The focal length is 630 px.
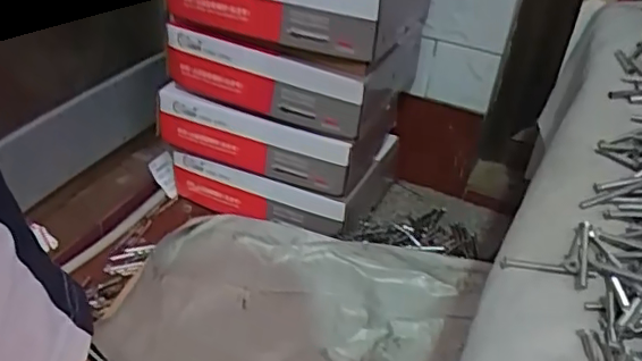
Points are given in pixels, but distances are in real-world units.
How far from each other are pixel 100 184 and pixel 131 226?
4.95 inches

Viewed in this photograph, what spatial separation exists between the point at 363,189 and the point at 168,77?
438 millimetres

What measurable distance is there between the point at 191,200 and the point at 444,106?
0.566 m

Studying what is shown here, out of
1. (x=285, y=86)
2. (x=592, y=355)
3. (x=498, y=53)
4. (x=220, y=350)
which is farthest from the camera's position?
(x=498, y=53)

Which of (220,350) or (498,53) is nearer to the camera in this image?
(220,350)

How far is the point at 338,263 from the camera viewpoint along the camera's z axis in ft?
3.457

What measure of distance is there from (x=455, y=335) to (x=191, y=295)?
1.362 feet

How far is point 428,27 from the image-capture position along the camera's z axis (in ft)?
3.785

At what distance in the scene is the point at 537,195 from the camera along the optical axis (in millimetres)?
681

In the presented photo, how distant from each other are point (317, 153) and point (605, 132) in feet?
1.627

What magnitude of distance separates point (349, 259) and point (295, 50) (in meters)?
0.352

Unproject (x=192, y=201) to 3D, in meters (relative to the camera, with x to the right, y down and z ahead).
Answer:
(-0.265, 0.043, 1.304)

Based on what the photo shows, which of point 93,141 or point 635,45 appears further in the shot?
point 93,141

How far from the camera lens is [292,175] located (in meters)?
1.153

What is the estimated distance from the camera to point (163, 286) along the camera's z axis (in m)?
1.007

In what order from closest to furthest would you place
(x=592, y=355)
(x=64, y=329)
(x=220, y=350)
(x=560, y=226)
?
(x=64, y=329) < (x=592, y=355) < (x=560, y=226) < (x=220, y=350)

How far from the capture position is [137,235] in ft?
4.090

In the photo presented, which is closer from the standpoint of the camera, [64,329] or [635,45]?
[64,329]

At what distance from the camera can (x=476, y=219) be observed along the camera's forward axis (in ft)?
4.415

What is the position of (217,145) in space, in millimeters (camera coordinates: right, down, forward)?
(-193, -64, 1179)

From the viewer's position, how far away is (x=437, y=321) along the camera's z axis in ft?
3.229

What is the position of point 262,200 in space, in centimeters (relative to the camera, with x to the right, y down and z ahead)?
(-11.2, 3.8, 121.7)

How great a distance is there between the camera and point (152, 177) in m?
1.326
